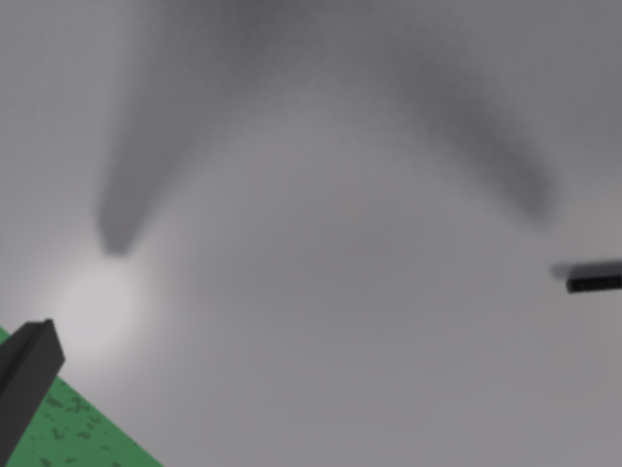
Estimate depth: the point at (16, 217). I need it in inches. 4.6 inches
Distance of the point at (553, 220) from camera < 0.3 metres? yep
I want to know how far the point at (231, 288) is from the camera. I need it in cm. 12.3 centimetres
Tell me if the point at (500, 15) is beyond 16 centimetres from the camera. nope
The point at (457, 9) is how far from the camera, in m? 0.097 metres
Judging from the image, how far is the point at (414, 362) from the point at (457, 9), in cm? 7.1 centimetres
